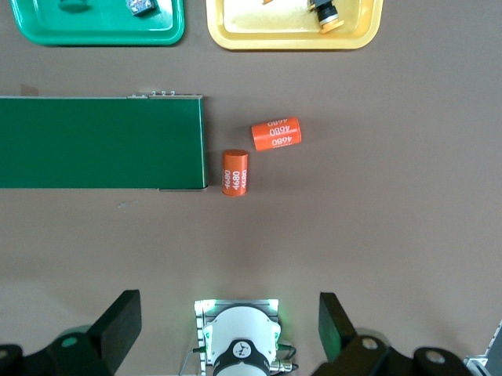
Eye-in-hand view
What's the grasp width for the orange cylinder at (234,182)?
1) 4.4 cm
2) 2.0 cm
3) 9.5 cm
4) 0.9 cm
1
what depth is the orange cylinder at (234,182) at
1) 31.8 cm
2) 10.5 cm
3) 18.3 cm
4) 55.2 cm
4
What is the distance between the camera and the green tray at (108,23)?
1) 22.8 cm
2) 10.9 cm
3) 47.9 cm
3
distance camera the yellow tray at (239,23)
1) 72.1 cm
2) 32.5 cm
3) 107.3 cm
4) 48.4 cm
4
